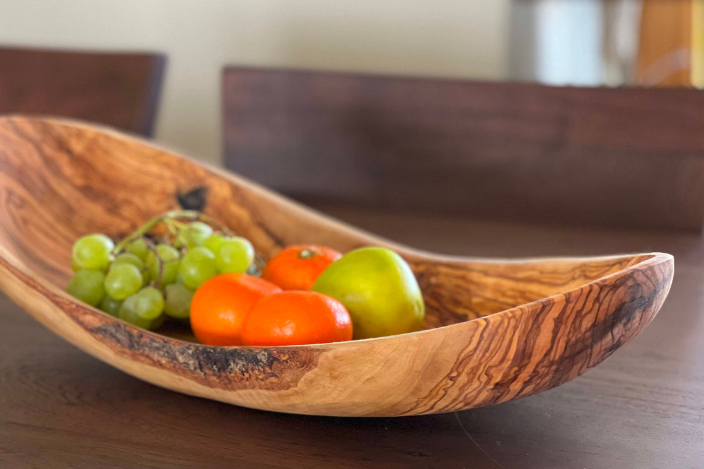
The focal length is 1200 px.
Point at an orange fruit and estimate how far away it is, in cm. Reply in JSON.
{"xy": [297, 319], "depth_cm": 62.4}
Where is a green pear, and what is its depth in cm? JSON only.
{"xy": [375, 292], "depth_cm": 67.4}
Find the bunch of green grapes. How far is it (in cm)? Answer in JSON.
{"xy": [154, 271], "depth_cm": 74.8}
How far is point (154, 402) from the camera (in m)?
0.667
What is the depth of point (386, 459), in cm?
60.6
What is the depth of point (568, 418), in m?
0.651
